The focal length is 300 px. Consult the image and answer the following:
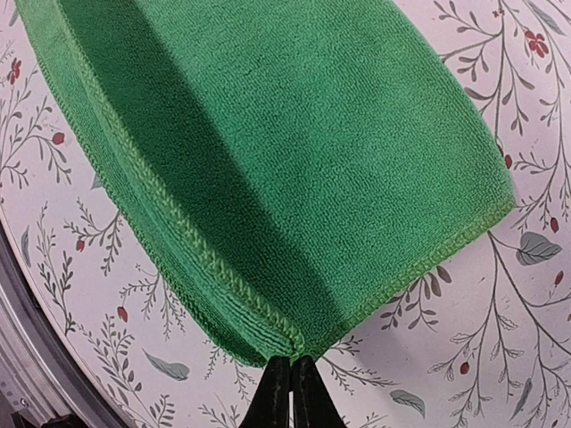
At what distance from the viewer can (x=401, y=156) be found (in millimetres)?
115

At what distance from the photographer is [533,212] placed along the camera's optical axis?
114 mm

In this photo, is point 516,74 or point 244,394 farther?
point 244,394

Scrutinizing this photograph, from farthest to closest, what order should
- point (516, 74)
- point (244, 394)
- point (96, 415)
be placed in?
point (96, 415) → point (244, 394) → point (516, 74)

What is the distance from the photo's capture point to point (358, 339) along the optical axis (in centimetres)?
12.9

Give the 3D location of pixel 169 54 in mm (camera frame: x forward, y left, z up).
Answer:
(119, 54, 72)

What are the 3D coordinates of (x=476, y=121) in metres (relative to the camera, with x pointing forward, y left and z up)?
(0.109, -0.082, 0.039)

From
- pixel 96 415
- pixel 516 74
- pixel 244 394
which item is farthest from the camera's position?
pixel 96 415

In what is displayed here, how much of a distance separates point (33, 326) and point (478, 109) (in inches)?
11.87

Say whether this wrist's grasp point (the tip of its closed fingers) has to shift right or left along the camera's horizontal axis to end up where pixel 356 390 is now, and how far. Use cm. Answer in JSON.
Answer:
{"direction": "right", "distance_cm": 3.3}

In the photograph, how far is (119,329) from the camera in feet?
0.465

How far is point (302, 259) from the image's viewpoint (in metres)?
0.122

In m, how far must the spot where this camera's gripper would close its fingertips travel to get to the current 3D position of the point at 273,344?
0.010

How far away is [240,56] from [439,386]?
0.186 meters

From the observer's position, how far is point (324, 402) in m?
0.065

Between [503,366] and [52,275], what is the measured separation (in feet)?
0.875

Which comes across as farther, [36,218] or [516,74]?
[36,218]

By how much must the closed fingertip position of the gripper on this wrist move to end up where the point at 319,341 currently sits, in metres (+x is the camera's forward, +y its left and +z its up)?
(0.027, -0.012, -0.002)

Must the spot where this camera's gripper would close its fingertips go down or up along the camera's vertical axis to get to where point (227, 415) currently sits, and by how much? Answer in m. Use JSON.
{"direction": "down", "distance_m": 0.062}

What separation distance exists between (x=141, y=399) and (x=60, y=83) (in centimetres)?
19.1

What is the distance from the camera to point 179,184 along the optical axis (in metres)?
0.121

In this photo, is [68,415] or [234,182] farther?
[68,415]

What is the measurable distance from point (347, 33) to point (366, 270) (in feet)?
0.327

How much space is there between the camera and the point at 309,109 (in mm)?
117

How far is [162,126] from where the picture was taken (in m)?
0.120

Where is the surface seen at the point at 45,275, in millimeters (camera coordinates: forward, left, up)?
(144, 150, -40)

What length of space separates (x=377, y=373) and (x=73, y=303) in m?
0.173
